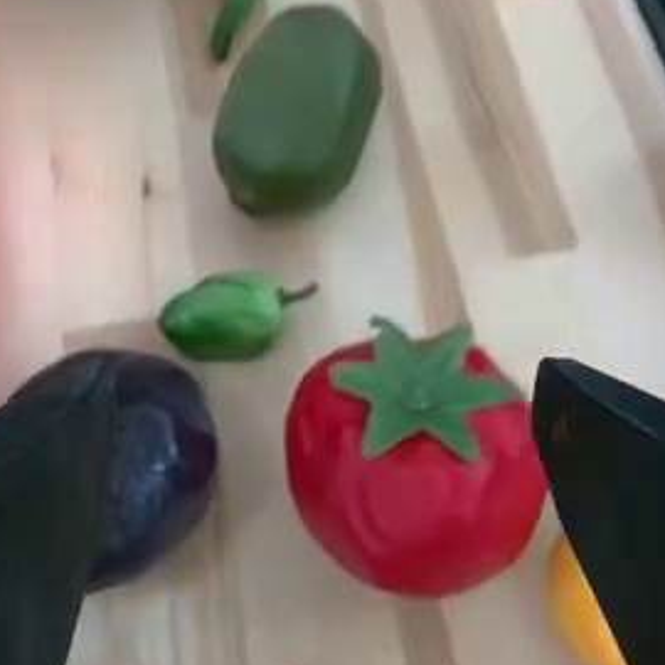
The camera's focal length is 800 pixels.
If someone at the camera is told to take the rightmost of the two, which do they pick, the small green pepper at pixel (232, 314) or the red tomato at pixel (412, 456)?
The red tomato.
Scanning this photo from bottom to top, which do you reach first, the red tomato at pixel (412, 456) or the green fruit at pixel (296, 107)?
The red tomato.
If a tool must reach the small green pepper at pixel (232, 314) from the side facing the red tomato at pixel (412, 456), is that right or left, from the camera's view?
Right.
